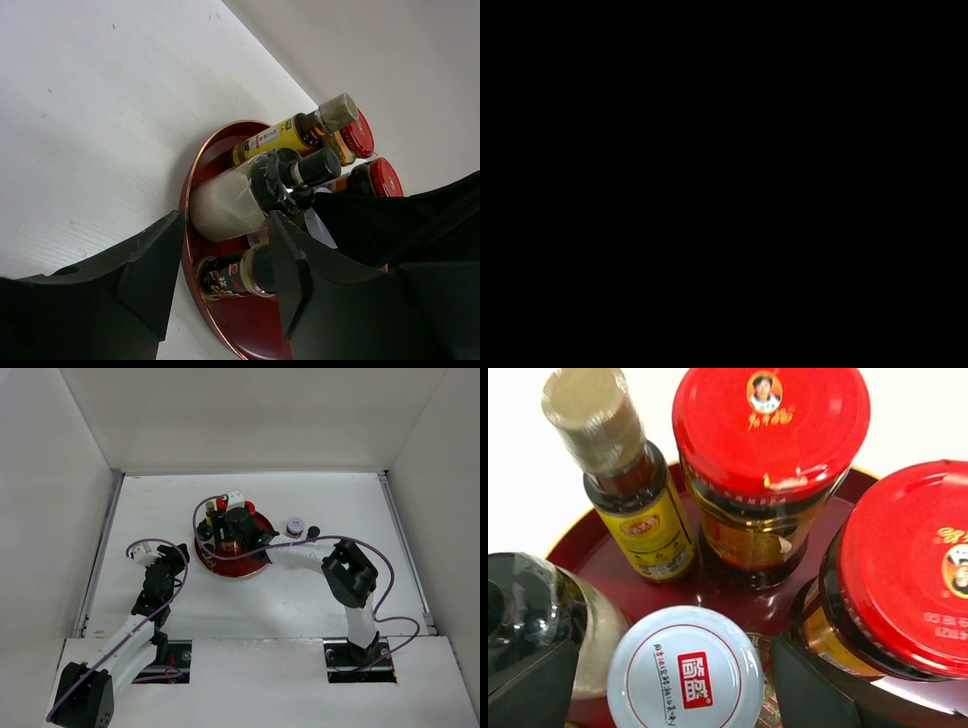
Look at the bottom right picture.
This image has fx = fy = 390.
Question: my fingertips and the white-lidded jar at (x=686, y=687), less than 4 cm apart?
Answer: yes

